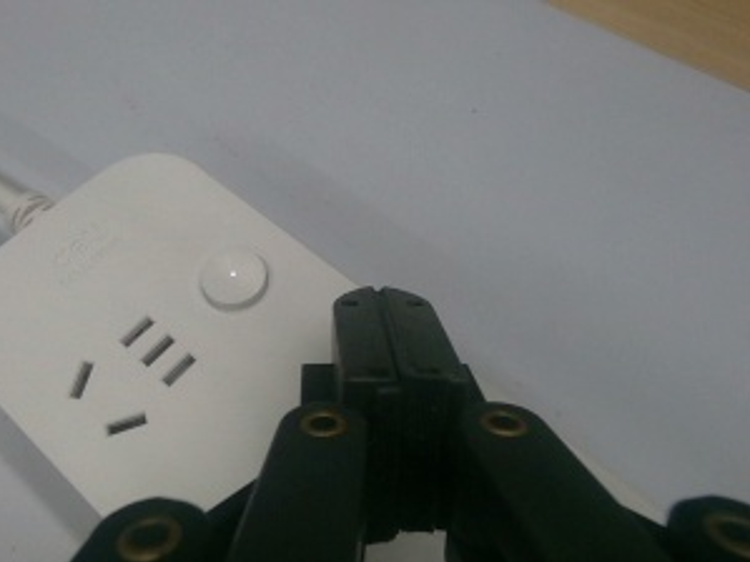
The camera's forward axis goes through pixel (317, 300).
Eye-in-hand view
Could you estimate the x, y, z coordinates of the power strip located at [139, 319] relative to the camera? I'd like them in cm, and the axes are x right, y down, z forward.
(-3.7, 0.4, 11.4)

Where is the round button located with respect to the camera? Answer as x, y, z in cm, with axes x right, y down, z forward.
(-1.8, -0.7, 11.8)

